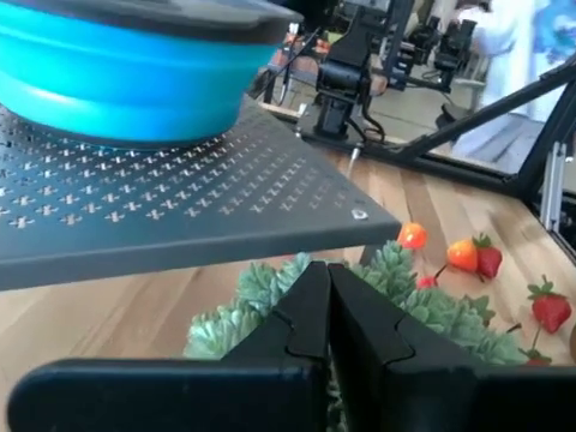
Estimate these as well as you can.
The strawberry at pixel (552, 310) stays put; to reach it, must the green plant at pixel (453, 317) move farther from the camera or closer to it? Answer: farther
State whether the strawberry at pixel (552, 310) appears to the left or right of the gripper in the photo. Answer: right
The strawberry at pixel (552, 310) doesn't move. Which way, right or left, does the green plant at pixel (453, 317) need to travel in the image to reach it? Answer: right
